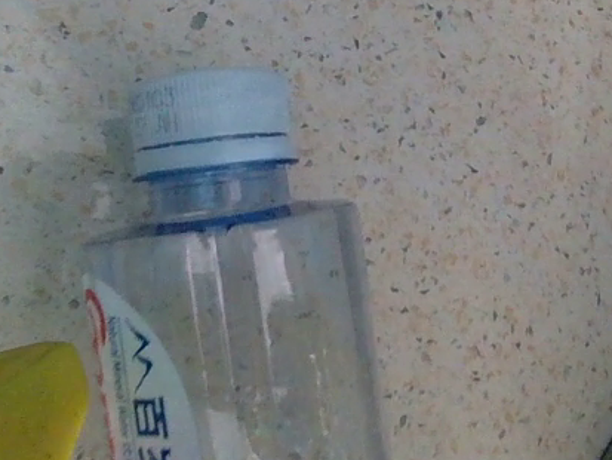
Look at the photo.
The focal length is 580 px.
Which way must the camera pan, left or right, for the white cap near (x=208, y=116) to arrive at the middle of the frame?
(A) right
(B) left
Answer: (B)
If the image were cropped to keep only x < width / 2, would the white cap near (x=208, y=116) be cut out?
(A) yes
(B) no
Answer: (B)
